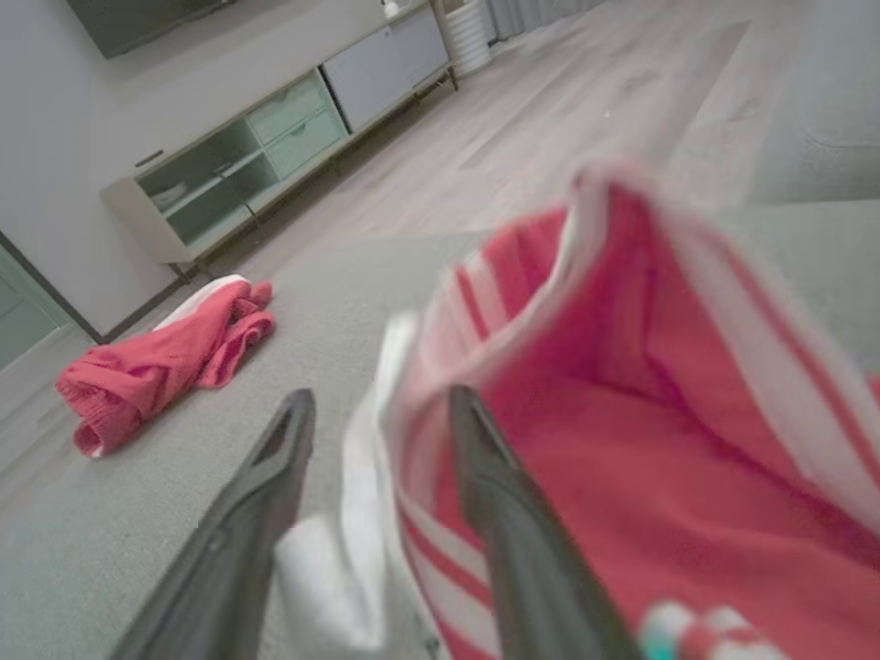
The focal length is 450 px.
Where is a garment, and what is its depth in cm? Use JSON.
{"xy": [119, 386], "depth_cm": 33.6}
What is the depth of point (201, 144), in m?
1.88
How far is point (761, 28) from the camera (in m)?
1.37
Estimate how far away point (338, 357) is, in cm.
29.7
